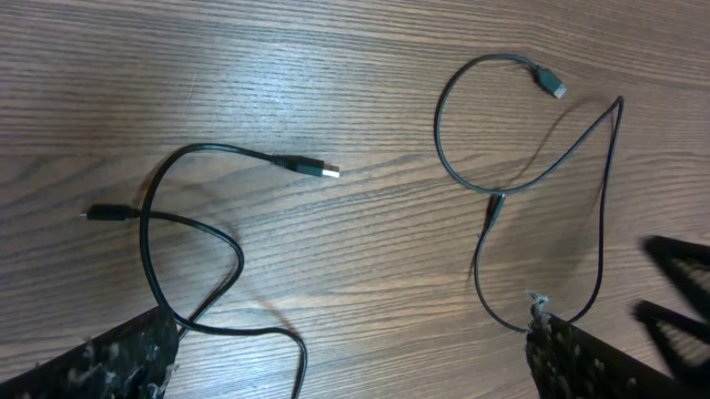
(1) Is the spot at x=432, y=333 or the spot at x=274, y=61 the nearer one?
Solution: Measured from the camera, the closer of the spot at x=432, y=333 and the spot at x=274, y=61 is the spot at x=274, y=61.
(2) is the spot at x=277, y=275 closer than 14 centimeters to the camera
Solution: No.
(3) Looking at this photo, what's the depth of the spot at x=685, y=99?
Solution: The distance from the camera to the spot at x=685, y=99 is 45.8 centimeters.
(4) For my depth test, please say which of the spot at x=148, y=112 and the spot at x=303, y=122 is the farther object.
Solution: Seen from the camera, of the spot at x=148, y=112 and the spot at x=303, y=122 the further one is the spot at x=303, y=122.
(5) how far away is the spot at x=119, y=265 from the camera in this shot
Solution: In this image, the depth of the spot at x=119, y=265 is roughly 25.2 centimeters.
